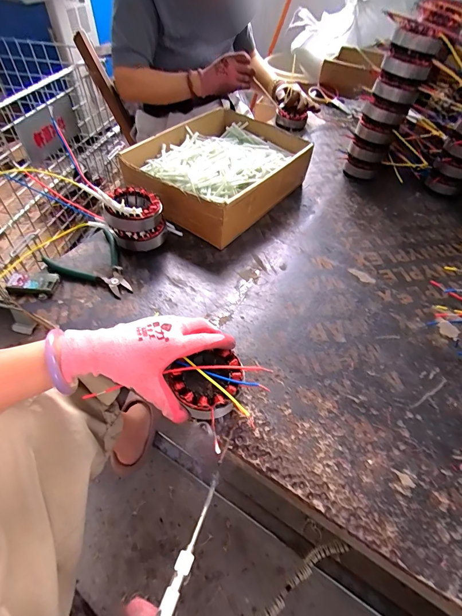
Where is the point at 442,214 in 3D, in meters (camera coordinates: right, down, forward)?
(0.447, -0.197, 0.677)

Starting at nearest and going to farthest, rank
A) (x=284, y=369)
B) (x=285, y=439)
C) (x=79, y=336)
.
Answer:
(x=79, y=336)
(x=285, y=439)
(x=284, y=369)

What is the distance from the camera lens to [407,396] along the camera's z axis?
0.406m

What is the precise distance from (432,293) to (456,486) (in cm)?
29.5

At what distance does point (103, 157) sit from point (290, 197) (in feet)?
2.943

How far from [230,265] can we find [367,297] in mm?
227

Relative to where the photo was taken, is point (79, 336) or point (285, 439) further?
point (285, 439)

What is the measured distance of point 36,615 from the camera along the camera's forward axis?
0.339 m

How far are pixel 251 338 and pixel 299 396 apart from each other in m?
0.101

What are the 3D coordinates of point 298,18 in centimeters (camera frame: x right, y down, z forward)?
(27.5, -118.5, 131.0)

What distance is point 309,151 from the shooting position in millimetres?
632

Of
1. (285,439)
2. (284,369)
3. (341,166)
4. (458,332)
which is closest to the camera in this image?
(285,439)

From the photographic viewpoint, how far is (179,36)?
819 mm

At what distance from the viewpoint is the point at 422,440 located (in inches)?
14.65

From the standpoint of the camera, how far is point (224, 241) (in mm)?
545

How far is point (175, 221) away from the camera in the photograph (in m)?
0.569

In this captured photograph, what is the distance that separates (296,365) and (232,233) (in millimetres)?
257

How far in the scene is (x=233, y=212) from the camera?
0.516 m

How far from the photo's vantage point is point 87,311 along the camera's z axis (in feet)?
1.519

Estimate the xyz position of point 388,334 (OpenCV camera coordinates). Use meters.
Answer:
(0.229, 0.038, 0.465)

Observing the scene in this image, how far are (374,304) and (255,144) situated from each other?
0.433 metres

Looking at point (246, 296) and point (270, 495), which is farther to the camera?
point (270, 495)

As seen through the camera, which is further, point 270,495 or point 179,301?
point 270,495
